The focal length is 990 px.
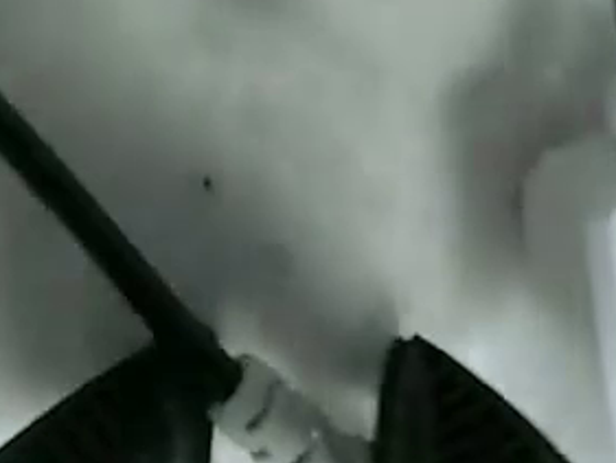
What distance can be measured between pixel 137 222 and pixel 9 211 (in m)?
0.013

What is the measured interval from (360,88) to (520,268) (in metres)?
0.031

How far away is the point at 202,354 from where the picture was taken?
0.106m

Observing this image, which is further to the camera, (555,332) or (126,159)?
(555,332)

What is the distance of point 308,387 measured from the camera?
11.4cm

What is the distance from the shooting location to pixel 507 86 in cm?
10.7

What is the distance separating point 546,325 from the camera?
12.0cm

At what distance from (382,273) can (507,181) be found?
1.7 cm

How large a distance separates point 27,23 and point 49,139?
0.43 inches

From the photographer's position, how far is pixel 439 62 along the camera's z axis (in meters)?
0.103

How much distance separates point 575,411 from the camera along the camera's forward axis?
0.128 meters

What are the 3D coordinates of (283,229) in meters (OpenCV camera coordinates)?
(-0.003, 0.000, 0.105)

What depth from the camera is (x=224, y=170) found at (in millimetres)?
100

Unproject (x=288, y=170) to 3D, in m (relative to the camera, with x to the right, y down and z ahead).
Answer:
(-0.002, -0.006, 0.102)

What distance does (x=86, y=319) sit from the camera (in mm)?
104

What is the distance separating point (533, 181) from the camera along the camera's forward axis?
0.111 metres

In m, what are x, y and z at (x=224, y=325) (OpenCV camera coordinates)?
(-0.009, 0.010, 0.108)

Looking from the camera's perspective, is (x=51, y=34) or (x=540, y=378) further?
(x=540, y=378)
